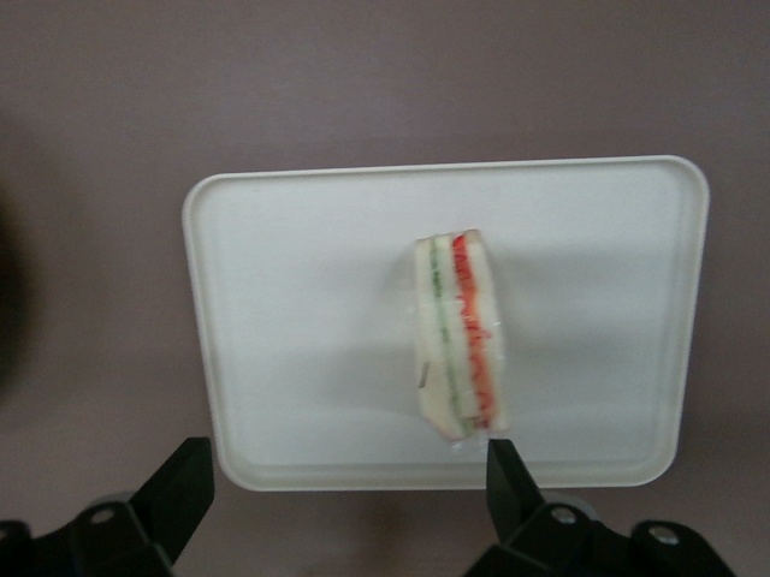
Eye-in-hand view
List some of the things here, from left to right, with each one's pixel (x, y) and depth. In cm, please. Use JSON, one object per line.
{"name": "white plastic tray", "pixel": [301, 280], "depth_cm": 36.3}
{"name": "wrapped sandwich", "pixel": [460, 345], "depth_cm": 29.2}

